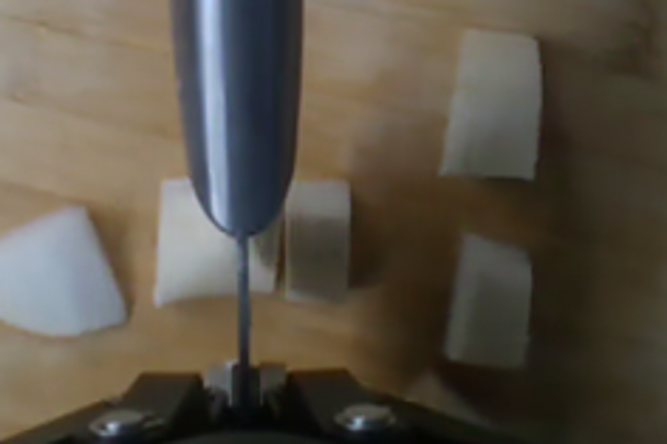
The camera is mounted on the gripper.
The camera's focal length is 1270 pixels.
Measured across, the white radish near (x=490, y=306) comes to 1.7 centimeters.
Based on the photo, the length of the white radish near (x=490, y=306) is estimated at 2.7 centimeters.
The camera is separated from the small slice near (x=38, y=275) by 31.3 centimeters.
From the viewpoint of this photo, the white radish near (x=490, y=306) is 28.6 centimeters away.
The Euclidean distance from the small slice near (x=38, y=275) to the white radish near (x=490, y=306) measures 10.9 centimeters.
